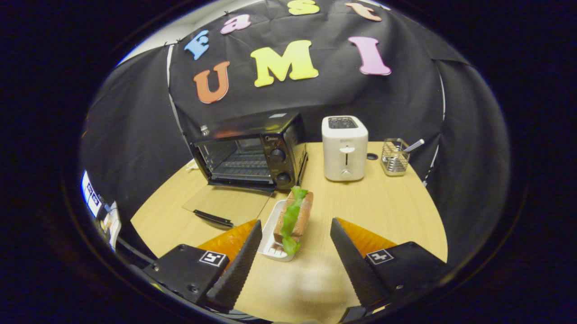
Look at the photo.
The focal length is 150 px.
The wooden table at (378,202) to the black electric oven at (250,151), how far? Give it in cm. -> Close to 51.3 cm.
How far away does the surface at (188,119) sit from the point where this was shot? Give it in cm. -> It's about 88.3 cm away.
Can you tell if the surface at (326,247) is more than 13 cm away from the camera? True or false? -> True.
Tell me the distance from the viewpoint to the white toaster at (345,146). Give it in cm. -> Estimated at 36.5 cm.
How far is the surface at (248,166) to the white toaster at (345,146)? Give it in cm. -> Just about 33.2 cm.
